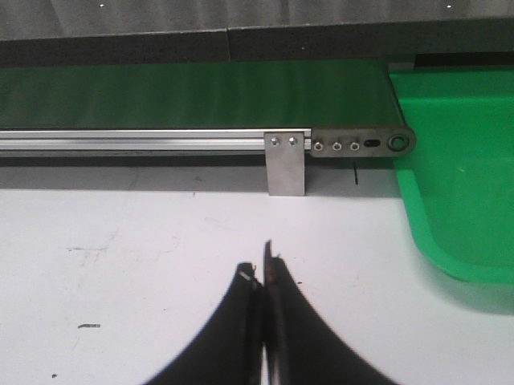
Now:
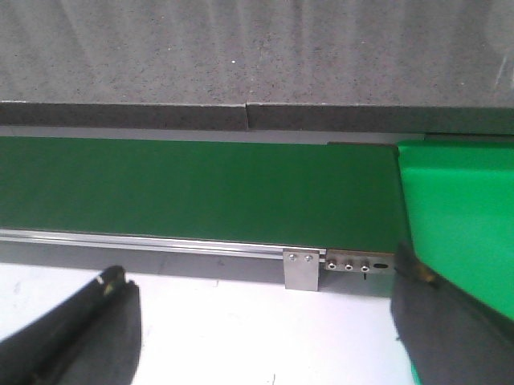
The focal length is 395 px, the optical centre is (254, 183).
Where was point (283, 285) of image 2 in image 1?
[266, 193]
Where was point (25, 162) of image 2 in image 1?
out of view
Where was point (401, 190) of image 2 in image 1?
[391, 86]
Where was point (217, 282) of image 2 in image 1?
[193, 194]
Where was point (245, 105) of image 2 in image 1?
[226, 30]
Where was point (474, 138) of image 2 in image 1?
[465, 61]
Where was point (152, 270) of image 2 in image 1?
[122, 187]
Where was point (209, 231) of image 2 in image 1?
[183, 122]
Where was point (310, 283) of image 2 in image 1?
[296, 184]
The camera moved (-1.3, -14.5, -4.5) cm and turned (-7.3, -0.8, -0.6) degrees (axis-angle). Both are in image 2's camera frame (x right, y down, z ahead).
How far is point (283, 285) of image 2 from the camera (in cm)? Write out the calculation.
In image 1: (266, 193)
Lens distortion: small
Corrected for the turn = (266, 193) rotated by (7.3, 0.8, 0.6) degrees = (272, 143)
Shift in y = 143 - 285 = -142 px
Pixels from centre = 143 - 183 = -40 px
Depth = (focal length * move down - pixels from centre * move ahead) / shift = (395 * (-14.5) - (-40) * (-4.5)) / (-142) = (-5727.5 - 180) / (-142) = -5907.5 / (-142) = 41.6 cm
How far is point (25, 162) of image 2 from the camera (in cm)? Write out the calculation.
In image 1: out of view, so can't triangulate
Estimated depth: about 47.8 cm
